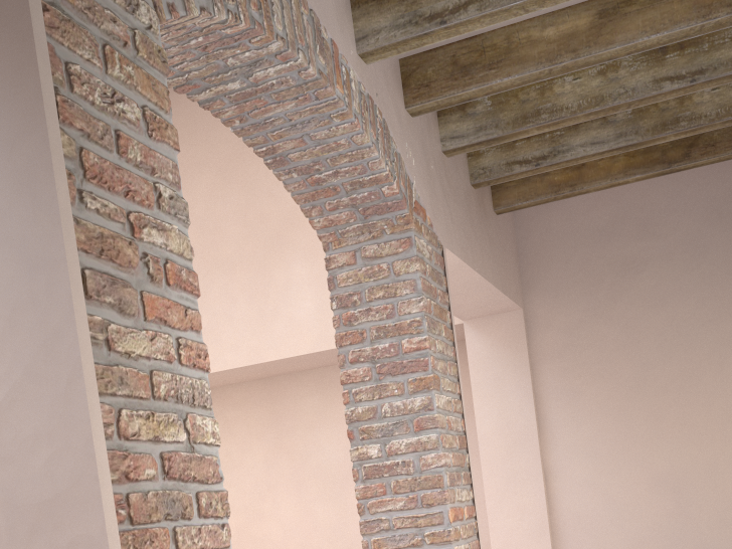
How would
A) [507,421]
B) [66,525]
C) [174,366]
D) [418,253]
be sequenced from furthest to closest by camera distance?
[507,421] → [418,253] → [174,366] → [66,525]

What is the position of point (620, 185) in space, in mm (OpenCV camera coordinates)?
(1395, -460, 5341)

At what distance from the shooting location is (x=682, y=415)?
5.49 meters

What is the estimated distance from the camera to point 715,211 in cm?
567

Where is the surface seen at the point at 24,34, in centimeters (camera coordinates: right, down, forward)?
(-58, -38, 173)

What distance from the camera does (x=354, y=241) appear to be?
12.8 feet

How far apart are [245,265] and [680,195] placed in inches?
114

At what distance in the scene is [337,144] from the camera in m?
3.47

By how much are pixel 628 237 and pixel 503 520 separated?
6.15 feet

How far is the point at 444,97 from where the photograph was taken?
12.9ft

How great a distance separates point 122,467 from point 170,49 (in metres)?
1.39

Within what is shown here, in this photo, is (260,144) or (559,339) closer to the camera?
(260,144)

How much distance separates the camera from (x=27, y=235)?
1.67 metres

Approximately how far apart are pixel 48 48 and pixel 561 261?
14.9 ft

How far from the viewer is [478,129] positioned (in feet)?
14.6

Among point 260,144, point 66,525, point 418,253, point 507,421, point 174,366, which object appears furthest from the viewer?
point 507,421

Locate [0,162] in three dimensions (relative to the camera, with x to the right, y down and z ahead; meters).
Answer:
(-0.63, -0.18, 1.71)

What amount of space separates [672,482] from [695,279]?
1208 mm

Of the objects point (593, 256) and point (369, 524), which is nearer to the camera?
point (369, 524)

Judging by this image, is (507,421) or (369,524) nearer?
(369,524)

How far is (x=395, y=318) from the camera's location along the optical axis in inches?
149

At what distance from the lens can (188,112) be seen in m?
7.07

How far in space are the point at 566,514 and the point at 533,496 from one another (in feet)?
0.80
